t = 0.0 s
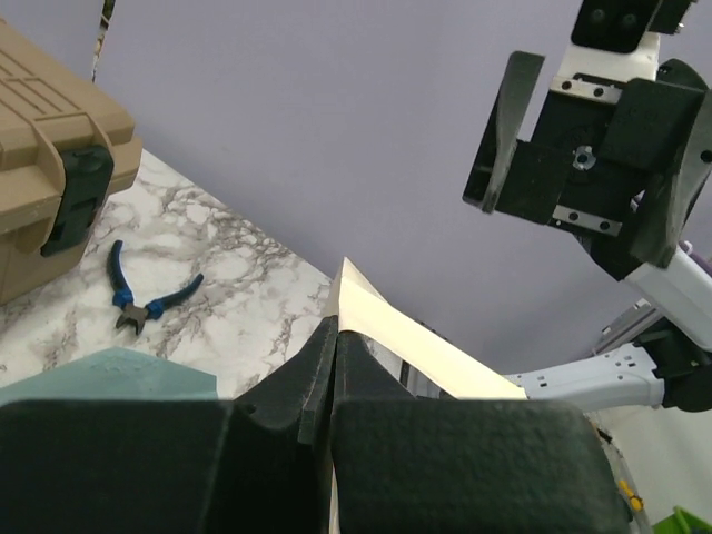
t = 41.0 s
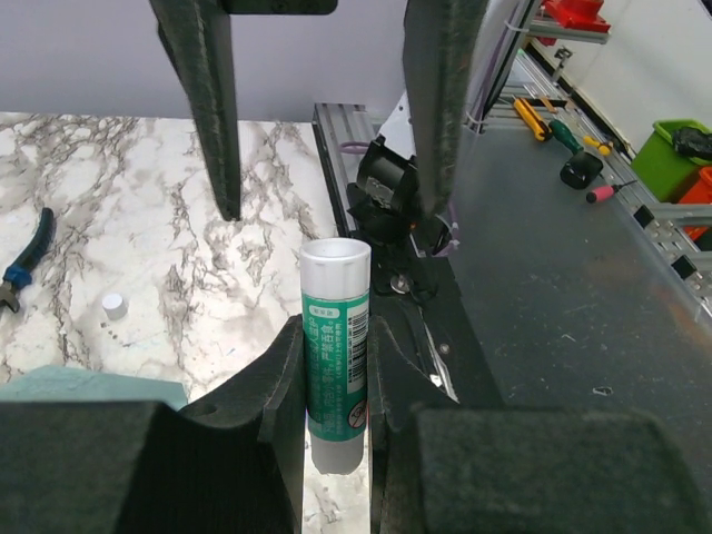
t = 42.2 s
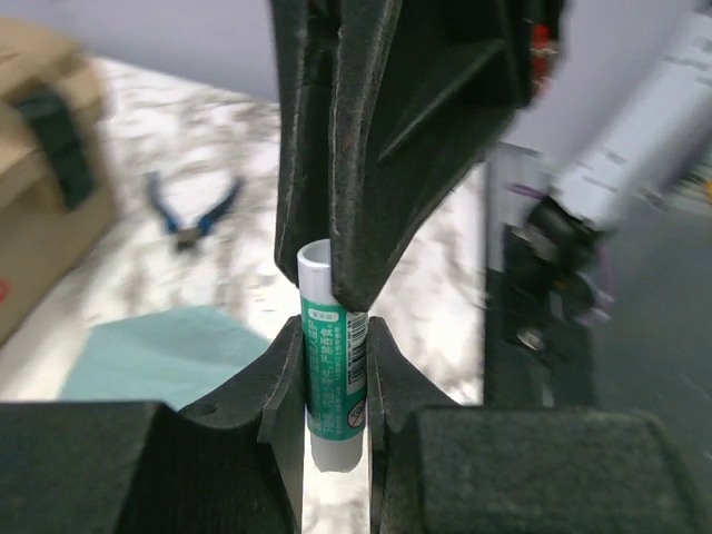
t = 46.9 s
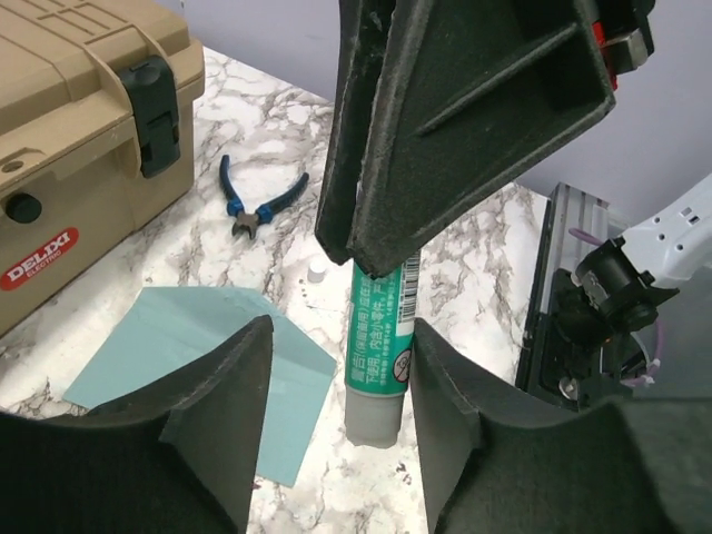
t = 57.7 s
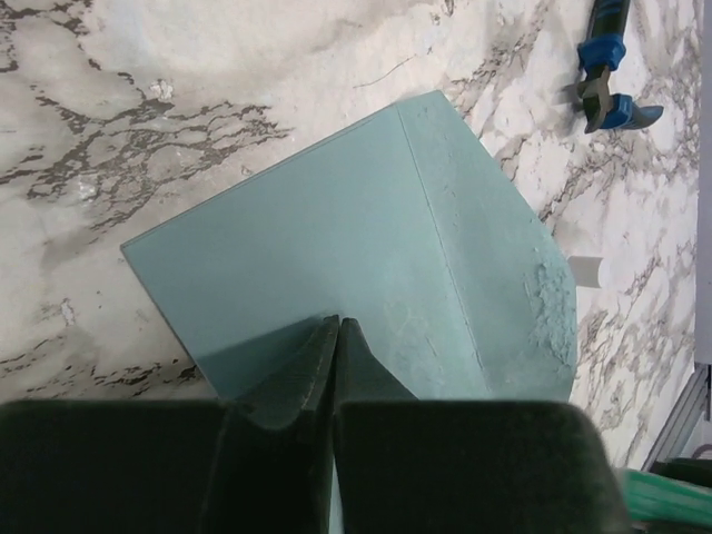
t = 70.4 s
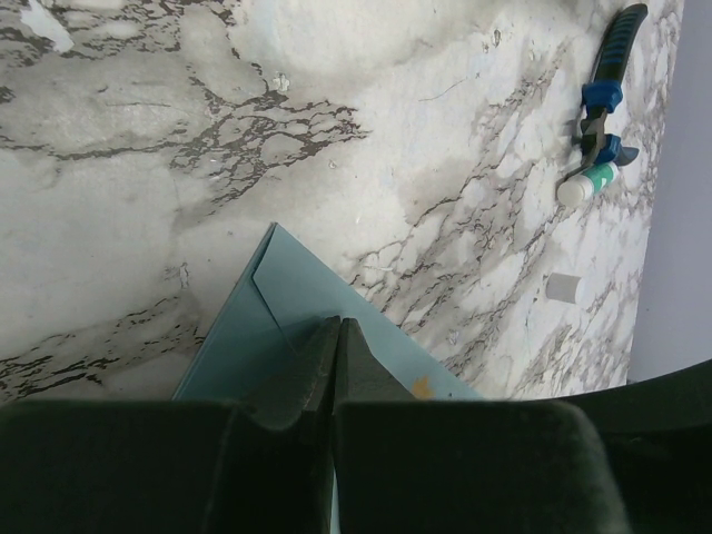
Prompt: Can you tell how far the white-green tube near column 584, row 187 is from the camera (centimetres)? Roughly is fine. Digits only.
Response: 29

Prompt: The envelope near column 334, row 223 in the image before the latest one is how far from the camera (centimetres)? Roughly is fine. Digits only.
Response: 15

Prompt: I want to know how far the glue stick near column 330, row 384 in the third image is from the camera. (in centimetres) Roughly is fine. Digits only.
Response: 12

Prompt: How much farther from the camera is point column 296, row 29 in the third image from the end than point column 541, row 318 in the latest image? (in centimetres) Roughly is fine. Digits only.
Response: 42

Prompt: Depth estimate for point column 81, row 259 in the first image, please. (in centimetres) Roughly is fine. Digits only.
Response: 53

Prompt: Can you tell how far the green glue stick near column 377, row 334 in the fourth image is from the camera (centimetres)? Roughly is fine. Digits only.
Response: 12

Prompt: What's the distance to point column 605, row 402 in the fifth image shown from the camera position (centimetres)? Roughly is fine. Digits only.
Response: 36

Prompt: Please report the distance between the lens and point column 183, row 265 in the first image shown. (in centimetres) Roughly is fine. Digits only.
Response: 63

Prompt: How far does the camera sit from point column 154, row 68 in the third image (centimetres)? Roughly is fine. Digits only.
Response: 77

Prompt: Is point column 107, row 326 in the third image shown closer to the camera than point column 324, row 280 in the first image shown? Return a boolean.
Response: True

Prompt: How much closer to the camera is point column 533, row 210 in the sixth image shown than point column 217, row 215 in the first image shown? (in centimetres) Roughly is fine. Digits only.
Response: 49

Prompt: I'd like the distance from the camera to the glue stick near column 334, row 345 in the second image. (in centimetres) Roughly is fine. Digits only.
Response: 12

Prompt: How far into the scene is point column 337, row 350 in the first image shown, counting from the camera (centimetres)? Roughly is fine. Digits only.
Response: 11

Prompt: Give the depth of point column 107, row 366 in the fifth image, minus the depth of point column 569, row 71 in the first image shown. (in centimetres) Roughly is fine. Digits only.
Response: -17

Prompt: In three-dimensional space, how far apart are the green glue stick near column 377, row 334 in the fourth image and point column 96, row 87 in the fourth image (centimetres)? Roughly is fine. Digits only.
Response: 36

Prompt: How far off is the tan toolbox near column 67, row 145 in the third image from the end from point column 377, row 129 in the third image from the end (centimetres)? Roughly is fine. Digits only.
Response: 32

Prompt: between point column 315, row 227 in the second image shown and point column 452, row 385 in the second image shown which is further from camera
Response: point column 315, row 227 in the second image shown

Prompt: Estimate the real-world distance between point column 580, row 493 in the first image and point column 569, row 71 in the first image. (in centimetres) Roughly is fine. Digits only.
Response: 32

